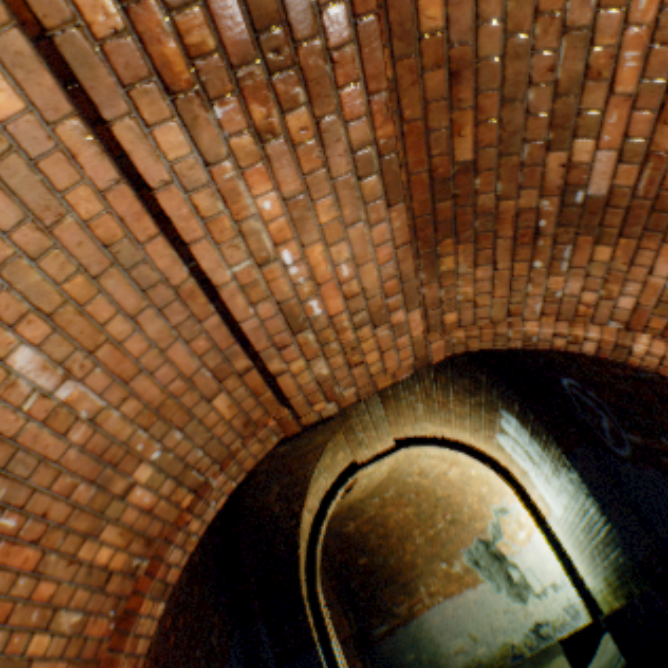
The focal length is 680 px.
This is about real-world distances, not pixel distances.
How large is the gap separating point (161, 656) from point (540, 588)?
1105 centimetres

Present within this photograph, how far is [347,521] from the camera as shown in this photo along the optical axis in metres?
17.1

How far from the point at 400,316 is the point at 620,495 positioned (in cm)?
601

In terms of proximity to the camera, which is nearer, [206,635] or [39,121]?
[39,121]

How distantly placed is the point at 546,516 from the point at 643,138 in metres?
11.5

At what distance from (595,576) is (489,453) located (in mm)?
2772

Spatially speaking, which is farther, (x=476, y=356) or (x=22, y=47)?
(x=476, y=356)

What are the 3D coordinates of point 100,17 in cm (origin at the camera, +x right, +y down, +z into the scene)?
(-54, -73, 147)

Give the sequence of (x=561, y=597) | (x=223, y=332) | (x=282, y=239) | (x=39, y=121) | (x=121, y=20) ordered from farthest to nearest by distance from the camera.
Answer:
(x=561, y=597), (x=223, y=332), (x=282, y=239), (x=39, y=121), (x=121, y=20)

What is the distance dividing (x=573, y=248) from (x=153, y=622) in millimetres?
2884

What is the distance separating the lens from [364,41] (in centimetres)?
183

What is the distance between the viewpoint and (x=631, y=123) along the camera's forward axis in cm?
238

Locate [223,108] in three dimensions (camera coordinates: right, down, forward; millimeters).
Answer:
(-316, -644, 1841)

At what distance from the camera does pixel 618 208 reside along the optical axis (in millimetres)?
2861

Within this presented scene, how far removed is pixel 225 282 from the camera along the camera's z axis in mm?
2568

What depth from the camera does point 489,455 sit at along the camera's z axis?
1371 centimetres

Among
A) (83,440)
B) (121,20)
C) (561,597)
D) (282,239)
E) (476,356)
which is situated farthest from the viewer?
(561,597)

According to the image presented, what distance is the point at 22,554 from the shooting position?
2.82 metres

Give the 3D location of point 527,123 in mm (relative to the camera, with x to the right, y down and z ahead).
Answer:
(729, -795, 2424)

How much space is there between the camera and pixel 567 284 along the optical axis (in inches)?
139

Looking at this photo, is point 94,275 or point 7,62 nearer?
point 7,62

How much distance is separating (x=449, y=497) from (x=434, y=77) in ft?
49.1

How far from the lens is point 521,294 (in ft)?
12.1
